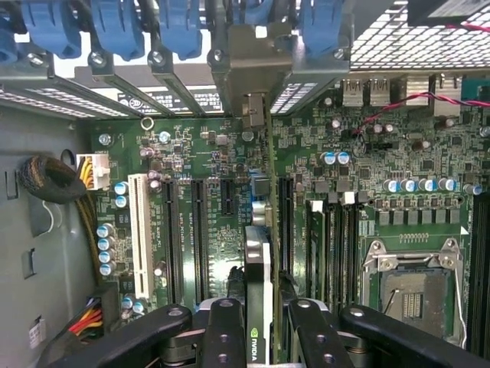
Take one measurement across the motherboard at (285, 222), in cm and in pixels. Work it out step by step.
Actual size ≈ 27.3 cm
Opposite edges: (98, 218), (470, 226)
Size in the image = √((470 - 98)² + (226 - 218)²) = 372 px
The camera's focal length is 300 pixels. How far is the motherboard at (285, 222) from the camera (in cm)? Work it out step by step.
Depth = focal length × actual size / size in the image = 300 × 27.3 / 372 = 22.0 cm
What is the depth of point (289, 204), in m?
0.214
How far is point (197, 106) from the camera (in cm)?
17.4
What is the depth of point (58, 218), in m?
0.177
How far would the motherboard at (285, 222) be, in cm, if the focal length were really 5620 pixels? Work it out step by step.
Depth = focal length × actual size / size in the image = 5620 × 27.3 / 372 = 412.4 cm
